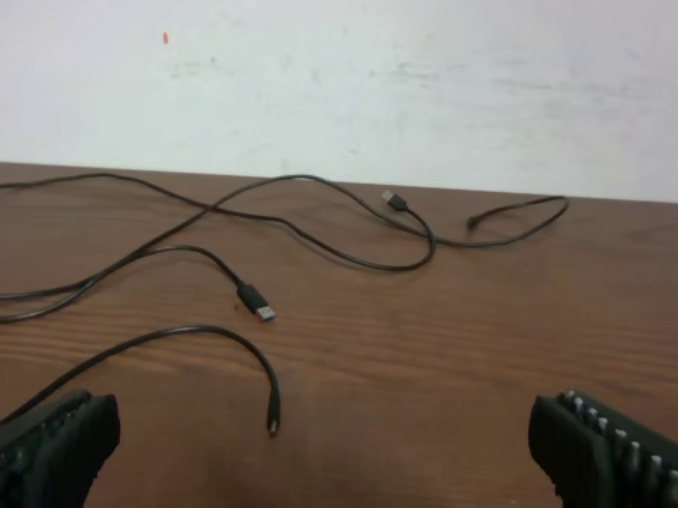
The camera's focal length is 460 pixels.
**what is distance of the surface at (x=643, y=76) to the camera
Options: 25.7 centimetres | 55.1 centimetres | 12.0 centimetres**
55.1 centimetres

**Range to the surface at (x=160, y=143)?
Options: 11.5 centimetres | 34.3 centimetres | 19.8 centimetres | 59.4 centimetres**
59.4 centimetres

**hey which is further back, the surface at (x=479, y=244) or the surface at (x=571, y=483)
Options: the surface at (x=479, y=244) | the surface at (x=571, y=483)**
the surface at (x=479, y=244)

